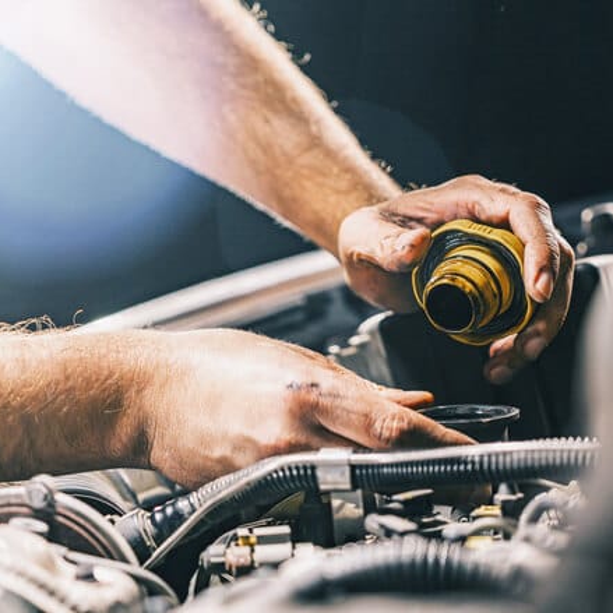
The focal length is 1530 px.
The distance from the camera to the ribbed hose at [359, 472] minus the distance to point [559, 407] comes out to -25 centimetres.
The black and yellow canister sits 98 centimetres from the camera.
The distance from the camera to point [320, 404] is 89 centimetres.
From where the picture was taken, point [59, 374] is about 95 centimetres away.
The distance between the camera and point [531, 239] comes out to 107 centimetres.
